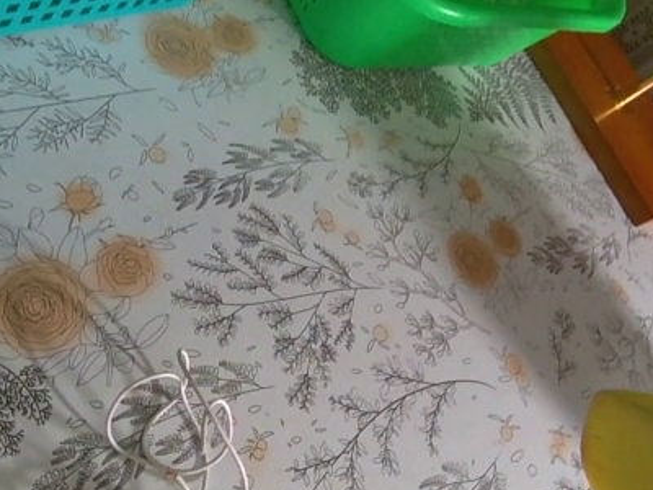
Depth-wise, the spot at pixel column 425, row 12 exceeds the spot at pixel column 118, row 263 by 5.2 cm.
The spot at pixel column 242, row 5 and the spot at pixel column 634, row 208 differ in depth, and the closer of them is the spot at pixel column 242, row 5.
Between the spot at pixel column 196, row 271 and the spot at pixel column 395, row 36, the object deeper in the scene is the spot at pixel column 395, row 36.
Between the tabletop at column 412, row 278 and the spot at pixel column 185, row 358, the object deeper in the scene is the tabletop at column 412, row 278.
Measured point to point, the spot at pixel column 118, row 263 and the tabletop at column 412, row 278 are 17.1 cm apart.
